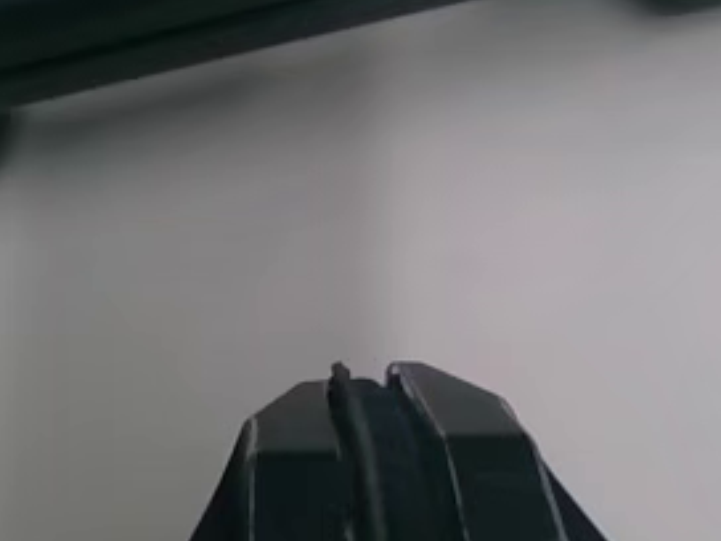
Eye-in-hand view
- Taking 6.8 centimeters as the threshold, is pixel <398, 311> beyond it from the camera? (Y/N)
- Y
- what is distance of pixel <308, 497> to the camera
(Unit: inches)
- 2.6 inches
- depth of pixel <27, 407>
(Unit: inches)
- 4.5 inches
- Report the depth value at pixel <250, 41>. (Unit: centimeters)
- 11.5 centimeters
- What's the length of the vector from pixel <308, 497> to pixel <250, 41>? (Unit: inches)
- 2.5 inches
